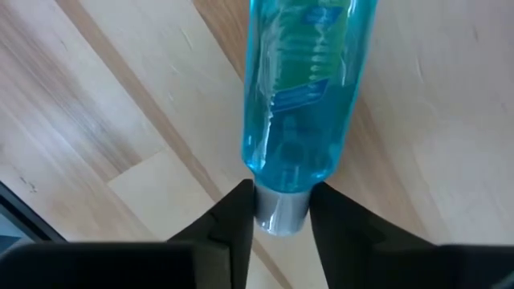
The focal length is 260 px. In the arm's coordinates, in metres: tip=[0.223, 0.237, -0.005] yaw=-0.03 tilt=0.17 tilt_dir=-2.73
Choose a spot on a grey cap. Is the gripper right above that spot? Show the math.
Grey cap: at (283, 207)
Going straight down, the gripper lands at: (282, 189)
Offset right in the picture ≈ 0.002 m
Offset up in the picture ≈ 0.005 m, ignoring height (the point only appears below the landing spot because of the viewpoint)
Picture right, in the arm's axes = (cos(yaw), sin(yaw)) = (cos(-0.03), sin(-0.03)) = (1.000, -0.030)
Picture up, in the arm's axes = (-sin(yaw), cos(yaw)) = (0.030, 1.000)
Move = offset right * picture right + offset up * picture up = 0.002 * (1.000, -0.030) + 0.005 * (0.030, 1.000) = (0.002, 0.005) m
New position = tip + move = (0.223, 0.237) + (0.002, 0.005) = (0.225, 0.242) m
Distance to move = sqrt(0.002^2 + 0.005^2) = 0.005 m
Lined up (within 0.02 m)? 0.005 < 0.02, so yes
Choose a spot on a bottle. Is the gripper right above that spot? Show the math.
Bottle: at (307, 33)
Going straight down, the gripper lands at: (282, 189)
Offset right in the picture ≈ 0.005 m
Offset up in the picture ≈ 0.060 m
Picture right, in the arm's axes = (cos(yaw), sin(yaw)) = (cos(-0.03), sin(-0.03)) = (1.000, -0.030)
Picture up, in the arm's axes = (-sin(yaw), cos(yaw)) = (0.030, 1.000)
Move = offset right * picture right + offset up * picture up = 0.005 * (1.000, -0.030) + 0.060 * (0.030, 1.000) = (0.007, 0.060) m
New position = tip + move = (0.223, 0.237) + (0.007, 0.060) = (0.230, 0.297) m
Distance to move = sqrt(0.007^2 + 0.060^2) = 0.060 m
Lined up (within 0.02 m)? 0.060 >= 0.02, so no
